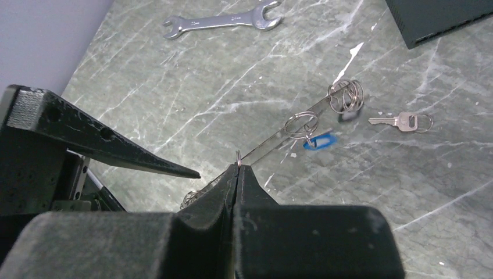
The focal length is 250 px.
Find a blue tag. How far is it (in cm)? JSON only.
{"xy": [322, 140], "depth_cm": 33.8}
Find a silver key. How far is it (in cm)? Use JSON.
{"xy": [401, 121], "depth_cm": 30.4}
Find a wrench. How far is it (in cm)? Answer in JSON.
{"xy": [250, 18], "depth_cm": 39.9}
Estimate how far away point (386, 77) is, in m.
0.319
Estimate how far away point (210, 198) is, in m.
0.091
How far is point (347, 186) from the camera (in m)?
0.319
